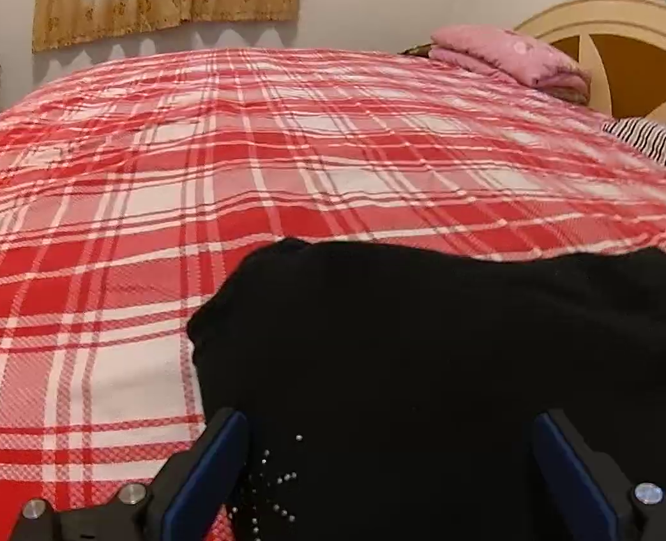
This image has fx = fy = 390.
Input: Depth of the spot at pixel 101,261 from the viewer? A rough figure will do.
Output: 0.21 m
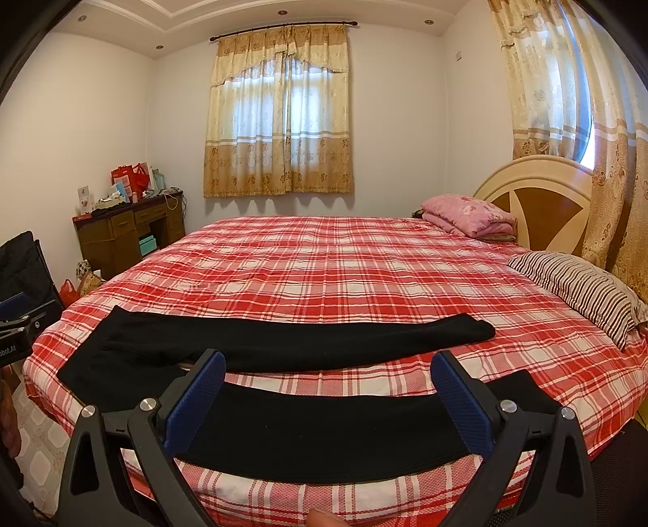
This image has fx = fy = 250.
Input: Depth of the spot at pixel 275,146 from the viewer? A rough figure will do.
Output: 2.10 m
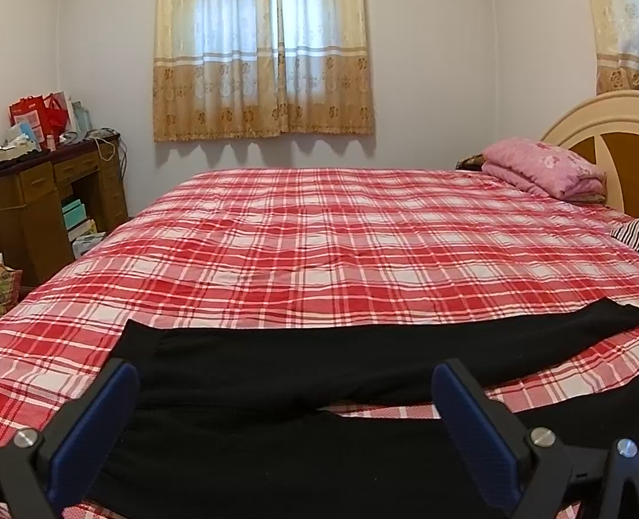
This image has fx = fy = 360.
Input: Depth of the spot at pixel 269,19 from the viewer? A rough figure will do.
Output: 1.93 m
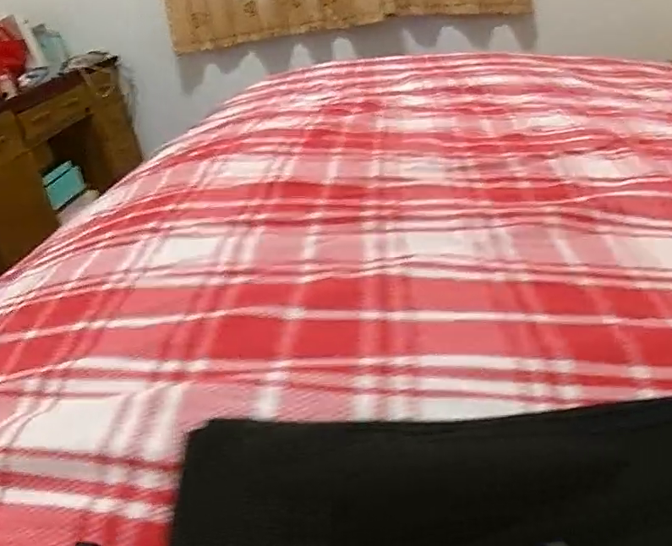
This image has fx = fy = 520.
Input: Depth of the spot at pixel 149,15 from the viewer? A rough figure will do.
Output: 2.10 m
